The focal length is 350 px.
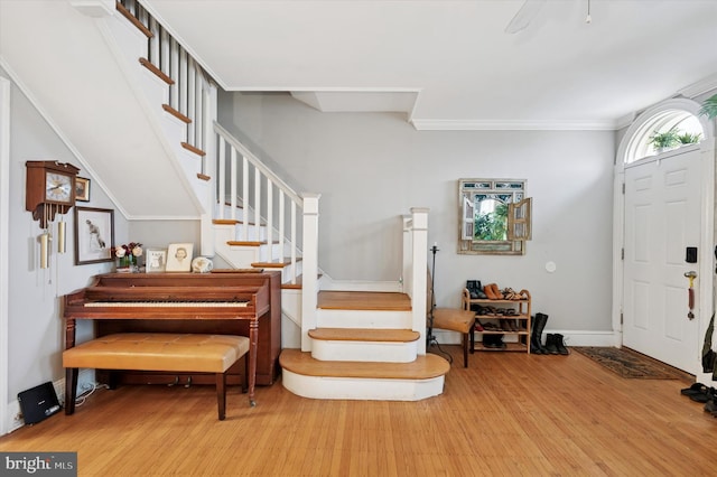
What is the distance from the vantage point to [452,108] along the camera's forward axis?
3.77m

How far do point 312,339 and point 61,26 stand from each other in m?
2.68

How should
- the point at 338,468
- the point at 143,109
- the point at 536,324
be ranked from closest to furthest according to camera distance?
1. the point at 338,468
2. the point at 143,109
3. the point at 536,324

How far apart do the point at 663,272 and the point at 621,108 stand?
1758mm

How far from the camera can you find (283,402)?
8.84 ft

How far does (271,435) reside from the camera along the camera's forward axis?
2264 mm

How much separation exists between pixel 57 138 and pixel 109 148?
0.32 meters

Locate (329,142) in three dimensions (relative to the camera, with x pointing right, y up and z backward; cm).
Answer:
(-34, 115, -423)

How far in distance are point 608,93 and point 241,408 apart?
426cm

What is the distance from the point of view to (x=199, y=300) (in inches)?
108

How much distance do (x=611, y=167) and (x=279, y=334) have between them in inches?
165

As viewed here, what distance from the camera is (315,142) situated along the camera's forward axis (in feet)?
13.9

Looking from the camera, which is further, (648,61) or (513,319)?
(513,319)

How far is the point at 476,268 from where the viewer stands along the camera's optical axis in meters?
4.21

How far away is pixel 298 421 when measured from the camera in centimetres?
243

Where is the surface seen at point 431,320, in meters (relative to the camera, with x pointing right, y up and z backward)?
(0.76, -0.85, -3.65)

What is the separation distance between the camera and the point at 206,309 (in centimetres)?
262

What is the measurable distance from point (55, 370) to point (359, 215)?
119 inches

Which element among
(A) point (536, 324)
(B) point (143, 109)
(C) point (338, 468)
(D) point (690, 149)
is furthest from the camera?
(A) point (536, 324)

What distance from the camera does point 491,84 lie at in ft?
10.5

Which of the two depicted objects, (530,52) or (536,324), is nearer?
(530,52)

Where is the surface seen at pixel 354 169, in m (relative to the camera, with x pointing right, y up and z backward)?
(-0.05, 0.83, -4.24)

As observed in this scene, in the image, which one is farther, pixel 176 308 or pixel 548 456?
pixel 176 308
